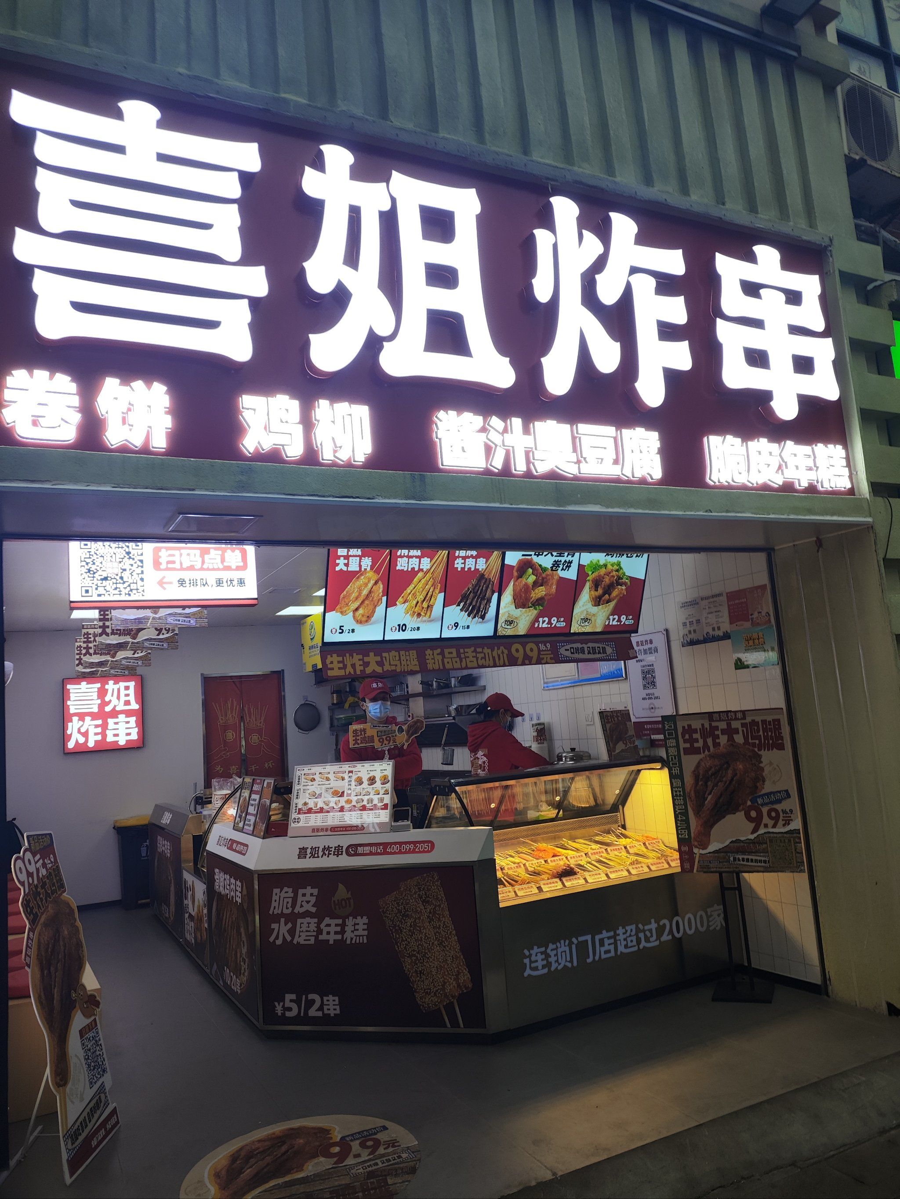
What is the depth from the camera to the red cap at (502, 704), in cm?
555.0
